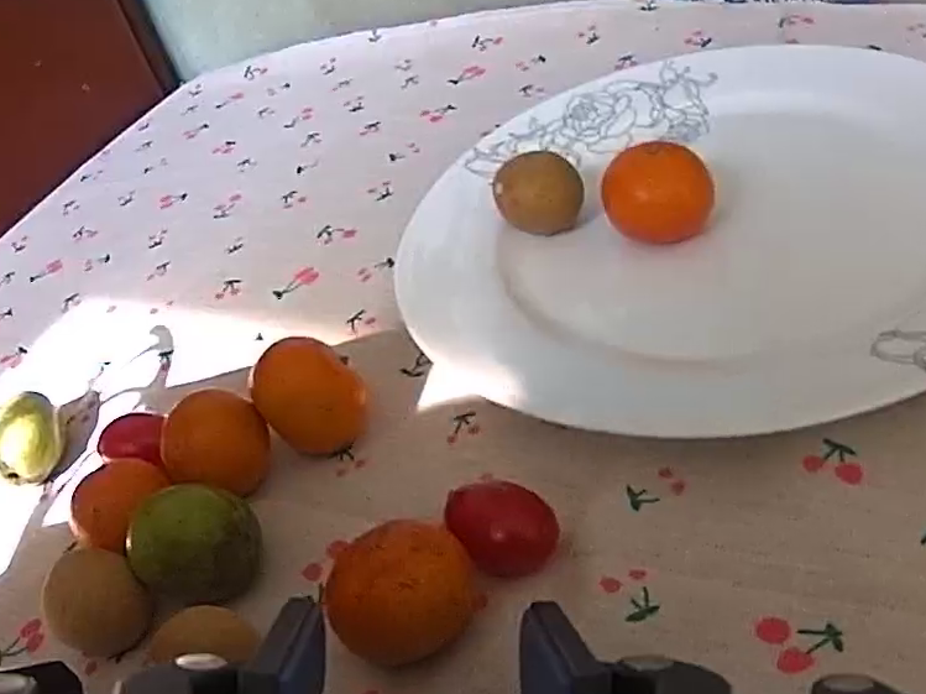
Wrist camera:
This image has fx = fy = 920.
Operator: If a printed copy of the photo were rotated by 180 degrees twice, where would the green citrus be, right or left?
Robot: Left
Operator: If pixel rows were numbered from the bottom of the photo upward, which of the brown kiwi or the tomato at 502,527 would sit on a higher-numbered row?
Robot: The brown kiwi
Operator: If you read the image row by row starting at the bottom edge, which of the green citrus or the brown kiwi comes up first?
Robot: The green citrus
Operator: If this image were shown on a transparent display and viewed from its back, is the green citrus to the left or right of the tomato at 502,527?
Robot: Right
